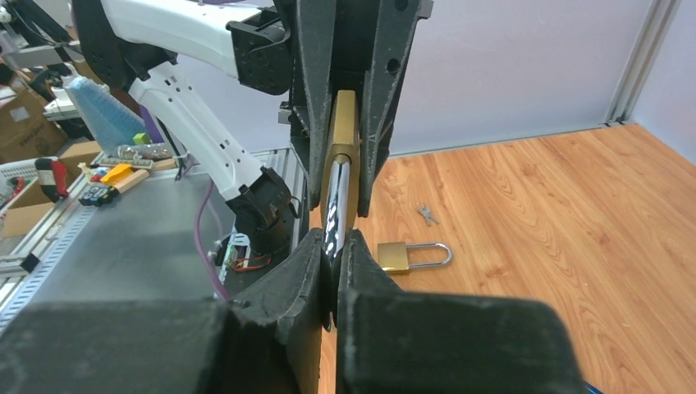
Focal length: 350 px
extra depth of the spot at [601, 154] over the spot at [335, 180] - 54.4 cm
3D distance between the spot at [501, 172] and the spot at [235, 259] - 52.2 cm
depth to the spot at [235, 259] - 60.4 cm
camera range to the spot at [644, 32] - 68.9 cm
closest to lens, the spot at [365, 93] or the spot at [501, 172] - the spot at [365, 93]
